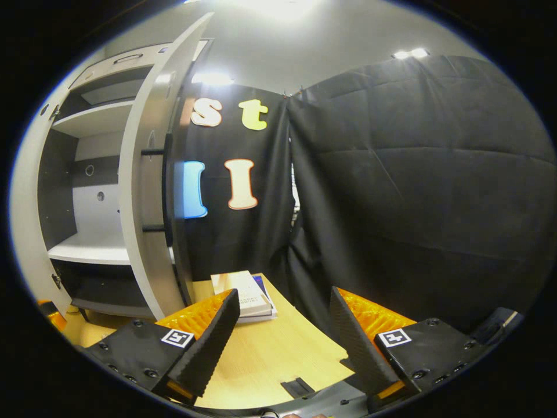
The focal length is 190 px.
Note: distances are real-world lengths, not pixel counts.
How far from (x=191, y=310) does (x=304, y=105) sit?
1237 mm

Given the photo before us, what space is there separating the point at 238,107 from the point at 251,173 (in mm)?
506

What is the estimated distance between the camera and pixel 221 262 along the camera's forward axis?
95.8 cm

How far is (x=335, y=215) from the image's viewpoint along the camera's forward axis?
86.5 centimetres

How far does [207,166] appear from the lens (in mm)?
890

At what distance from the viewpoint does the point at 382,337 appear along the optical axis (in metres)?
0.06

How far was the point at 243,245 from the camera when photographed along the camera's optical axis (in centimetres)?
103.6

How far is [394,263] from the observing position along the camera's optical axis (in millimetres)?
574

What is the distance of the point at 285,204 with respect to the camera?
1.17 m

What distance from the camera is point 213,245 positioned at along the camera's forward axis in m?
0.93

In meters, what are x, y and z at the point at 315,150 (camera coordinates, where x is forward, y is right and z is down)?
(0.915, 0.195, -0.354)

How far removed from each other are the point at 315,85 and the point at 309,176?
0.69 metres

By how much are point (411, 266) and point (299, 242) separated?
71.0 centimetres

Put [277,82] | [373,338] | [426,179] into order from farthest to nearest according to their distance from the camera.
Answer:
1. [277,82]
2. [426,179]
3. [373,338]

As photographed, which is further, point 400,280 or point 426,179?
point 400,280

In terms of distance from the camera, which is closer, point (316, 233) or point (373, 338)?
point (373, 338)

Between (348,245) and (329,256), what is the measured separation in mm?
133

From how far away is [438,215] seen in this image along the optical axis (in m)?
0.42

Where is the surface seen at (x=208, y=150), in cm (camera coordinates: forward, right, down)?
(88.5, -37.5, -35.2)

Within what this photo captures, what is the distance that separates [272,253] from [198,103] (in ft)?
3.74

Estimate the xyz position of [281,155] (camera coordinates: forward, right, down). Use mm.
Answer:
(1147, 19, -394)

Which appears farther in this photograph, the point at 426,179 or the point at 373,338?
the point at 426,179

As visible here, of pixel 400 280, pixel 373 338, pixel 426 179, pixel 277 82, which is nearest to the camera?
pixel 373 338
